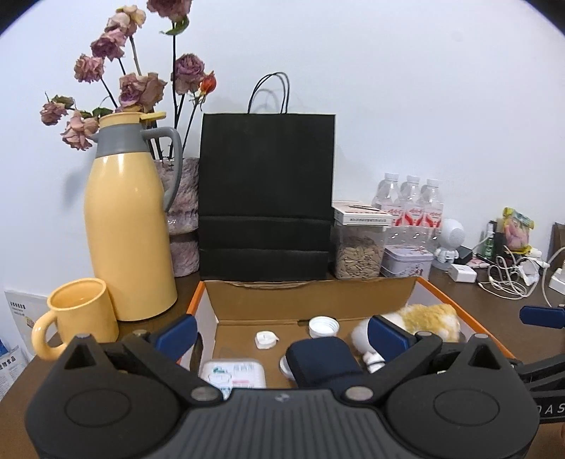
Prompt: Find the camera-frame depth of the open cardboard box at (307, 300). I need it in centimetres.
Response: Around 36.6 centimetres.

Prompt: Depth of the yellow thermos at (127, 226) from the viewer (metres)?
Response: Close to 0.316 metres.

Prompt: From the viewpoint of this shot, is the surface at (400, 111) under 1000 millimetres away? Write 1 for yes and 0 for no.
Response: 1

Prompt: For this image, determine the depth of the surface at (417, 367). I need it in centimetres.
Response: Roughly 7.1 centimetres.

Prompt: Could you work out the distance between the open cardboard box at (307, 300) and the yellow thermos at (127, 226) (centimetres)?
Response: They're about 27.5 centimetres apart.

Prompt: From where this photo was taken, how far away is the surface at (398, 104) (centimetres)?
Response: About 52.1 centimetres.

